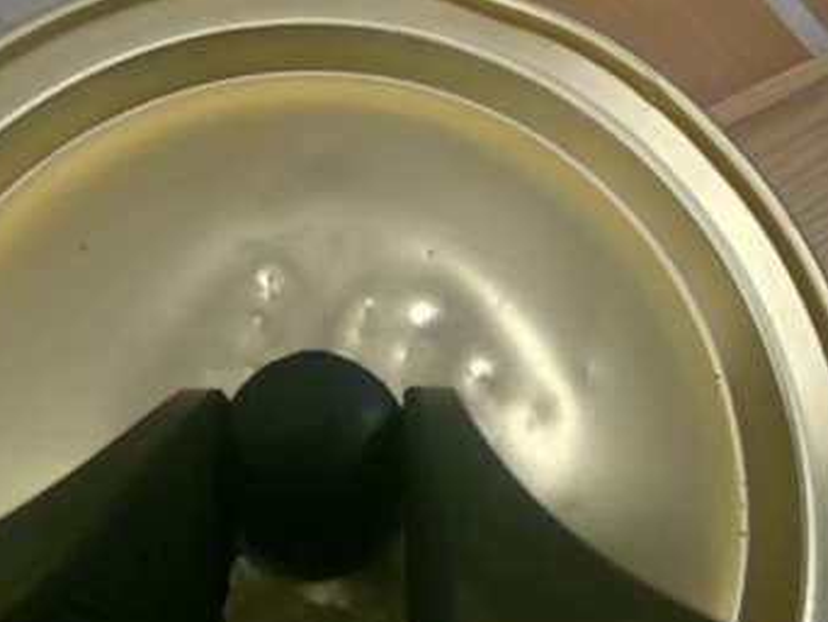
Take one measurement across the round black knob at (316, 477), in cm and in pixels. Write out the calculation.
Physical size ≈ 2.8 cm
Opposite edges: (312, 352), (320, 576)
Apparent size = √((320 - 312)² + (576 - 352)²) = 224 px
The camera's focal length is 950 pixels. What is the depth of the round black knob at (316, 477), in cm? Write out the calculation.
Distance = focal length × physical size / apparent size = 950 × 2.8 / 224 = 11.9 cm
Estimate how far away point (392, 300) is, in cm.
14.3
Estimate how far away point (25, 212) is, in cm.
14.3
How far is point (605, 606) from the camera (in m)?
0.065
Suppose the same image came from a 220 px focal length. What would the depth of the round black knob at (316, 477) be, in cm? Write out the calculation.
Distance = focal length × physical size / apparent size = 220 × 2.8 / 224 = 2.8 cm
